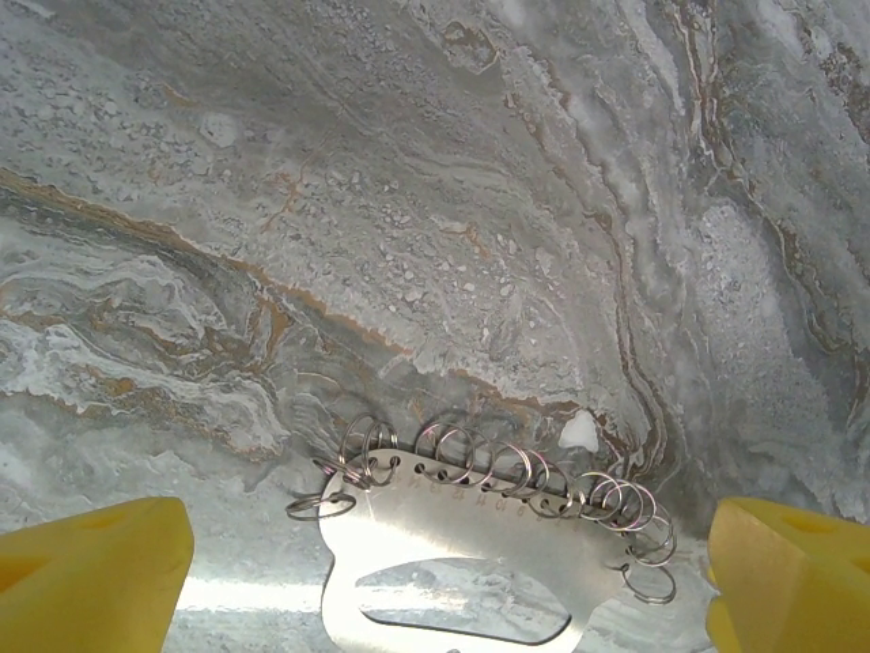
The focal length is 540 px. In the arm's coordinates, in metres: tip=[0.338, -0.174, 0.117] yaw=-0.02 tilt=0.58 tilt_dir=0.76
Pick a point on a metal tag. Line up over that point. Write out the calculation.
Metal tag: at (412, 520)
Where the gripper would land: (327, 415)
Gap right in the image ≈ 0.032 m
Gap up in the image ≈ -0.043 m
Image right, in the arm's axes = (cos(yaw), sin(yaw)) = (cos(-0.02), sin(-0.02)) = (1.000, -0.020)
Image up, in the arm's axes = (-sin(yaw), cos(yaw)) = (0.020, 1.000)
Move = gap right × image right + gap up × image up = 0.032 × (1.000, -0.020) + (-0.043) × (0.020, 1.000) = (0.031, -0.044) m
Goal = tip + move = (0.338, -0.174) + (0.031, -0.044) = (0.369, -0.218) m
Distance to move = √(0.031² + (-0.044)²) = 0.054 m
Already lined up (within 0.02 m)? 0.054 ≥ 0.02, so no
